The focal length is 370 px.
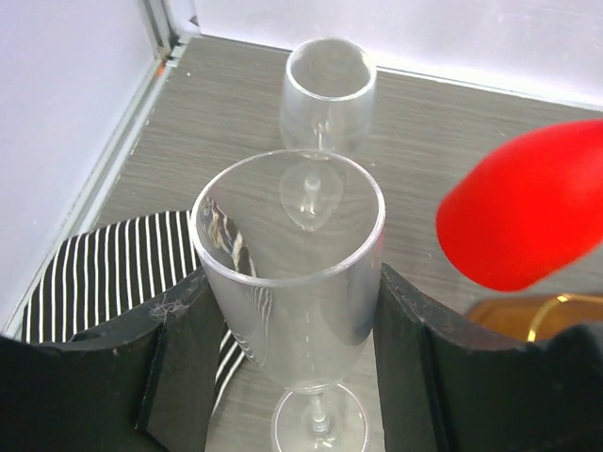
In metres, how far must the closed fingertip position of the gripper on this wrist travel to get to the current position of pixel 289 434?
0.17

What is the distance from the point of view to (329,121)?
23.7cm

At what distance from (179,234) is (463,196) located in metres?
0.24

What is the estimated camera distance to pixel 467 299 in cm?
35.5

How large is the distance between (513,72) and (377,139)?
0.22 m

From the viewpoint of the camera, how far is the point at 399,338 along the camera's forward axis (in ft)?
0.35

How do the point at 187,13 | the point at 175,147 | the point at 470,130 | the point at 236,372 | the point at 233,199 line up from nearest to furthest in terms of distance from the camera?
the point at 233,199
the point at 236,372
the point at 175,147
the point at 470,130
the point at 187,13

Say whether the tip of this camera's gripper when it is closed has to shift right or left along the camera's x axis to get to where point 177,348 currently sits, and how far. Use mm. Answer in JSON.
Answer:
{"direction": "left", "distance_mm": 29}

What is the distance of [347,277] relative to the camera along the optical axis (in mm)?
101

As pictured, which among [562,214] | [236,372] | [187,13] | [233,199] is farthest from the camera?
[187,13]

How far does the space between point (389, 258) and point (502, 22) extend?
314 millimetres

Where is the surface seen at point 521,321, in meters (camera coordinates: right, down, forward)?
(0.199, 0.085, 0.330)

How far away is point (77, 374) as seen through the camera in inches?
1.99

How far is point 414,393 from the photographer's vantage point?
0.309 feet

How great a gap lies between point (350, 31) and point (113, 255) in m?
0.39

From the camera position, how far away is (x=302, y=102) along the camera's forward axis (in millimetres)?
231

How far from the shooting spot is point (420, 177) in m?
0.42

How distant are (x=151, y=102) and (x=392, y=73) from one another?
314mm

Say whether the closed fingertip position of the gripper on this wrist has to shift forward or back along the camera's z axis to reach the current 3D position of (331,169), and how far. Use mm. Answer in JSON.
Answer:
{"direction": "back", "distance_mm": 22}

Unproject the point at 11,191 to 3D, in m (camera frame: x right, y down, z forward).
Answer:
(-0.273, -0.034, 0.343)

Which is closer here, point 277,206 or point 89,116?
point 277,206

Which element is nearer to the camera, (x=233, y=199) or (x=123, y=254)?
(x=233, y=199)

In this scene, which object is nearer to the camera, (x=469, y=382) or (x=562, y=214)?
(x=469, y=382)

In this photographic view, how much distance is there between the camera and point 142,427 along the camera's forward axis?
0.241 feet

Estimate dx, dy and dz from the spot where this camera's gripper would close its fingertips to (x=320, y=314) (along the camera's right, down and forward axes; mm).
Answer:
(8, 8, -43)

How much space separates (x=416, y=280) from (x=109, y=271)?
28.6 centimetres

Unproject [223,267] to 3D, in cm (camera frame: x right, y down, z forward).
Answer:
(-2.1, 1.1, 10.2)
